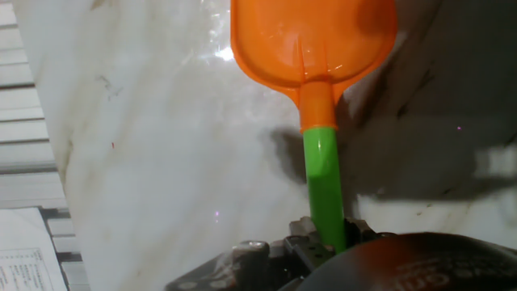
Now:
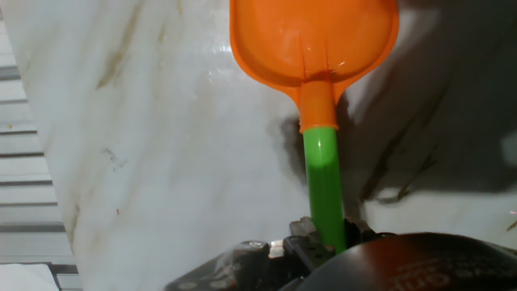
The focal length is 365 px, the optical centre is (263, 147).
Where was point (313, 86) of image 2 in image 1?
moved
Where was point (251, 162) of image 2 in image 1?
[252, 85]
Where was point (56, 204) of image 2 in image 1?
[48, 140]
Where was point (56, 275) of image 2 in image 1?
[47, 220]
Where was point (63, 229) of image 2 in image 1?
[55, 169]
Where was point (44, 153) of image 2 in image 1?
[34, 84]
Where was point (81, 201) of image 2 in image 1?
[74, 136]
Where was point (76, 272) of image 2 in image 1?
[68, 217]
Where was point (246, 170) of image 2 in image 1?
[247, 93]
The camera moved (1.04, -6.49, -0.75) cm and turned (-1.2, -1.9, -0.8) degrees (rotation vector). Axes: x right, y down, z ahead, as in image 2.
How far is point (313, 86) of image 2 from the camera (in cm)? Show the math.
Match in image 1: it moved, so can't triangulate
Estimated depth ≈ 18.8 cm
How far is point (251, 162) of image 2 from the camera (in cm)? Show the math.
Match in image 1: (252, 85)
Lens distortion: small
Without the rotation = (252, 85) rotated by (1.2, 1.9, 0.8) degrees = (265, 77)
Shift in y = 77 - 162 = -85 px
Pixels from centre = 77 - 147 = -70 px
Depth = (focal length · move down - pixels from centre · move ahead) / shift = (365 · (-6.49) - (-70) · (-0.75)) / (-85) = (-2368.85 - 52.5) / (-85) = -2421.35 / (-85) = 28.5 cm
